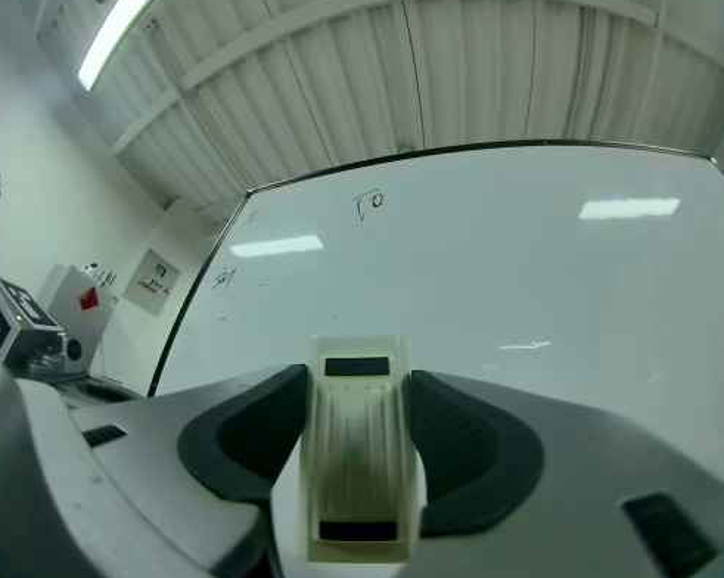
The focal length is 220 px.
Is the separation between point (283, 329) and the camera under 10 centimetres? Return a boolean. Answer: False
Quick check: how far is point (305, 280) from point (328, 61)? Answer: 146 centimetres.
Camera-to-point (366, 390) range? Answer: 10 centimetres.
